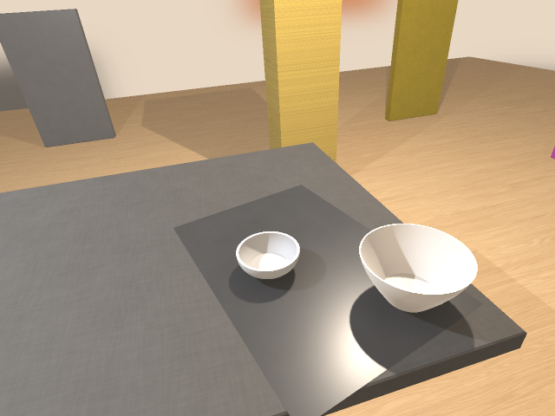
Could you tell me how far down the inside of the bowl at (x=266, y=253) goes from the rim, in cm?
3cm.

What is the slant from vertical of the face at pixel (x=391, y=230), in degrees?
19°.

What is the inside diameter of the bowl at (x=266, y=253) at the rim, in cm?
8cm.

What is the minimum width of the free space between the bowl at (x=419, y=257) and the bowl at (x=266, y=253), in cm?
8cm.

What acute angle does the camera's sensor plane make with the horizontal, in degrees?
59°.

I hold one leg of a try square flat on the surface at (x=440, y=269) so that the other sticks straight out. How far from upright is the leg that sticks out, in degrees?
59°.

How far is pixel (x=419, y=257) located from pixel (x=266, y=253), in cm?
21cm.

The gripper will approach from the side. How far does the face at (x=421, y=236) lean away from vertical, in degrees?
23°.

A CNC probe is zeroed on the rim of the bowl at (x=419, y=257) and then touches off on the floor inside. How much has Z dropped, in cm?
6cm.

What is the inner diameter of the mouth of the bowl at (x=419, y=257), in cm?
12cm.

